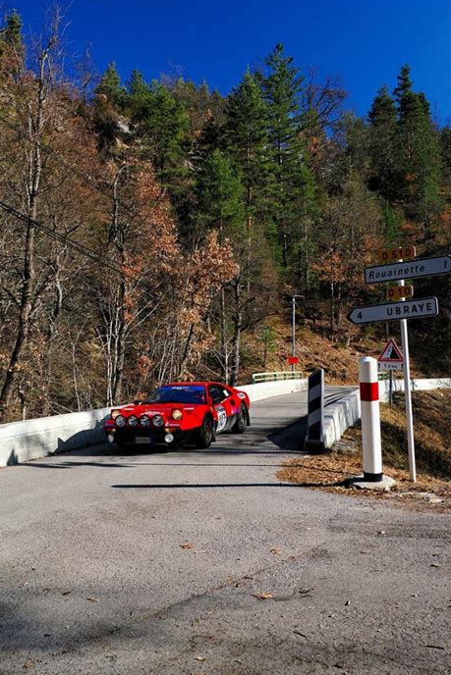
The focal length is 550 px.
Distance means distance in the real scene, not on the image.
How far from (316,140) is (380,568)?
3148 inches

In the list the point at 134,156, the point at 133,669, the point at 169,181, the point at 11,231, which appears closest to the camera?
the point at 133,669

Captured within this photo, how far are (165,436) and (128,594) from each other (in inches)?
261

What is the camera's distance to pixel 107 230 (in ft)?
87.1

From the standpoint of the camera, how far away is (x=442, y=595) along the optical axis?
3.55 m

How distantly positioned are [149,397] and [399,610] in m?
9.30

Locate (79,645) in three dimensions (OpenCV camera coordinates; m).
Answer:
(-0.80, 1.68, 2.99)

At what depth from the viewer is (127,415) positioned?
10.6 metres

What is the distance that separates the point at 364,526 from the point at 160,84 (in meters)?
74.0

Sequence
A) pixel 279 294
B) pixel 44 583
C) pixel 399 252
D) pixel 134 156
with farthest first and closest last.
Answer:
pixel 279 294
pixel 134 156
pixel 399 252
pixel 44 583

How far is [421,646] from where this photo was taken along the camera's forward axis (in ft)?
9.41

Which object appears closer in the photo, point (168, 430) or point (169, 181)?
point (168, 430)

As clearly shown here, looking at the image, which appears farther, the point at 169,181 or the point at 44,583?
the point at 169,181

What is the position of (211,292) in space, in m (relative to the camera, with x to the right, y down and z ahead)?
(-0.90, -2.92, 36.02)

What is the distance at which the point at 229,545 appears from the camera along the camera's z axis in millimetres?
4758

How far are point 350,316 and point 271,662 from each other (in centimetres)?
599

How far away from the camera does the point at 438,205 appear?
75955 mm

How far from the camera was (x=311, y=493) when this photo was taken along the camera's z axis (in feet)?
22.6

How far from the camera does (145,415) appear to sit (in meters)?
10.6

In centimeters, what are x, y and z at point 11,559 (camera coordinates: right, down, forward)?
(-176, 183, 451)

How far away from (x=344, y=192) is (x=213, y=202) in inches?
1277

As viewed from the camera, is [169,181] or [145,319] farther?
[169,181]

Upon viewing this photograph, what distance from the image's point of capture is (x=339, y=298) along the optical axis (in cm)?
6179
